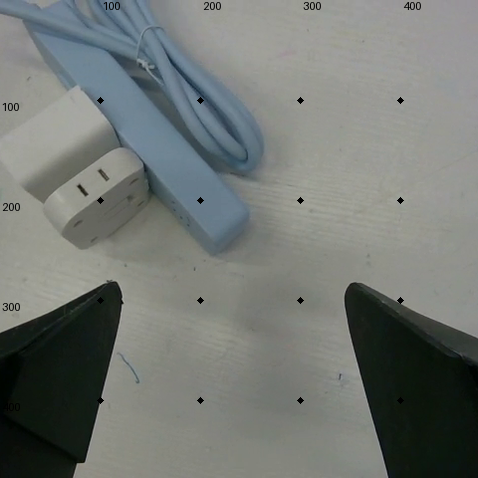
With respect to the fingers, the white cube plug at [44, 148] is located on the left.
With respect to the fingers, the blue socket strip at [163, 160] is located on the left.
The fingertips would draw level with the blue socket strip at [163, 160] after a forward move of 8.4cm.
